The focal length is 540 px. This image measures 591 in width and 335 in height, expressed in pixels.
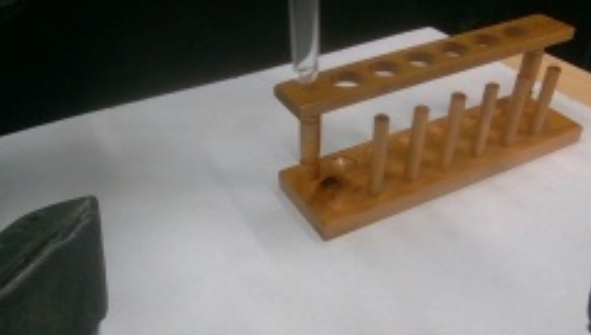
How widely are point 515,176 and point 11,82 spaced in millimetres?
1103

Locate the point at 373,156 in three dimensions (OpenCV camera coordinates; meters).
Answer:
(0.050, -0.007, 0.347)

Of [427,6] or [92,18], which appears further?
[427,6]

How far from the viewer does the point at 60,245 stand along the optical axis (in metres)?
0.076

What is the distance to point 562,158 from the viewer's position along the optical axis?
1.373 ft

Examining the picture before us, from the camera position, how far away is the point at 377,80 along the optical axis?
351 millimetres

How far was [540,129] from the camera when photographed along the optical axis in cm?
41.6

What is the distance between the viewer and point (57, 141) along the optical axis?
460 millimetres

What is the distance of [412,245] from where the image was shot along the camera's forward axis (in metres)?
0.346

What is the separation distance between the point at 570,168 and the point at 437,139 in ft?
0.339

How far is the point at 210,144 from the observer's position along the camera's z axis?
1.477ft

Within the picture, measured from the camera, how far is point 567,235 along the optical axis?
0.349 m

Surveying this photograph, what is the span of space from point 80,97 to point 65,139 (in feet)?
2.499

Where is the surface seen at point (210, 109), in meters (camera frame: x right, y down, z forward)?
(-0.078, -0.053, 0.496)

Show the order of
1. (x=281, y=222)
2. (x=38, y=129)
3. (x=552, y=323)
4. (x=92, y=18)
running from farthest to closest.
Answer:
(x=92, y=18)
(x=38, y=129)
(x=281, y=222)
(x=552, y=323)

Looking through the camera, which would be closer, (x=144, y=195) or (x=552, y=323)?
(x=552, y=323)

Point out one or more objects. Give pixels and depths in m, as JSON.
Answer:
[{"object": "wooden rack", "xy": [424, 129], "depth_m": 0.347}]

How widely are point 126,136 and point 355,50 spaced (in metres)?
0.272
